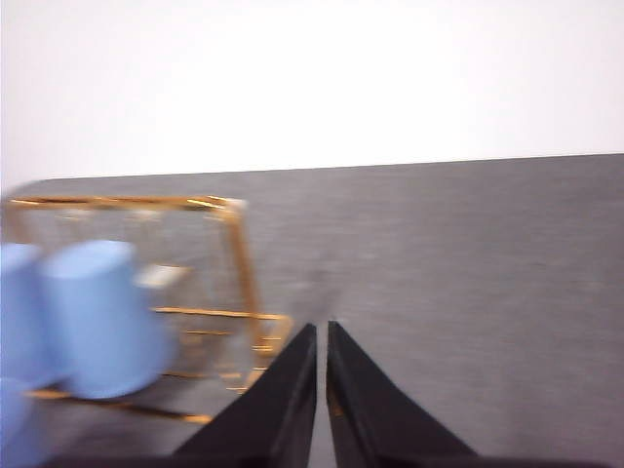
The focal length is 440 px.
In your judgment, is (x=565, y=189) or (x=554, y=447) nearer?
(x=554, y=447)

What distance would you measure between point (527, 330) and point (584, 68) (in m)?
0.43

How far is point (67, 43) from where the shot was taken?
0.81 m

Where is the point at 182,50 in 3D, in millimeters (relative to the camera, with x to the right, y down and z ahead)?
(-236, -315, 763)

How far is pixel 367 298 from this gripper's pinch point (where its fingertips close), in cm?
35.0

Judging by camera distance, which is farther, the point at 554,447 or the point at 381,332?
the point at 381,332

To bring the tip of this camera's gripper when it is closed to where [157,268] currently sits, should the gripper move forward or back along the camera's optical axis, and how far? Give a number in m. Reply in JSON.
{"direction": "forward", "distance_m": 0.190}

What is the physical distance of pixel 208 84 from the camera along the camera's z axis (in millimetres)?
780

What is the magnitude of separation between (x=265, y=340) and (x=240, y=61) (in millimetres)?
525

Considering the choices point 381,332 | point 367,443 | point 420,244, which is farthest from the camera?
point 420,244

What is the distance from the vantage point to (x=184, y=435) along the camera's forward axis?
0.36 metres

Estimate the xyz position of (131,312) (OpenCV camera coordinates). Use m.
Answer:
(-0.147, 0.062, 0.343)

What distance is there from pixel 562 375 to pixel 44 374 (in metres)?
0.42

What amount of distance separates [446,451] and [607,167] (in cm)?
69.6

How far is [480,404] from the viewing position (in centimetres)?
34.1

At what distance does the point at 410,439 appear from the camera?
7.0 cm

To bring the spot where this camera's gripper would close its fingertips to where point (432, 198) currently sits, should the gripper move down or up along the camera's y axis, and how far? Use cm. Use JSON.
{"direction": "up", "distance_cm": 7.9}

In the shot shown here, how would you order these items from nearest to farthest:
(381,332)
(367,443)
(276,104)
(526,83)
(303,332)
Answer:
(367,443)
(303,332)
(381,332)
(526,83)
(276,104)

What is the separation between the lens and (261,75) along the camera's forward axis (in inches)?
29.39

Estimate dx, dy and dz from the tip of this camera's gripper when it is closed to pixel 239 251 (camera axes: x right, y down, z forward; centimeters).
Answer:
(-6.4, -1.5, 22.2)

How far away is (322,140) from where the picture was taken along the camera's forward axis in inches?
30.45

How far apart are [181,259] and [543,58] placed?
579mm

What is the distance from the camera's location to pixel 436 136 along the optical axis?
2.352ft

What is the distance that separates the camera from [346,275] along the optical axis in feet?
1.67

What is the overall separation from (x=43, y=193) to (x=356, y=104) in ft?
2.18

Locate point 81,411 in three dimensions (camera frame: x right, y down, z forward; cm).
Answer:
(-21.3, 16.0, 39.5)

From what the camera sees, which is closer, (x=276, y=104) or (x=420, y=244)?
(x=420, y=244)
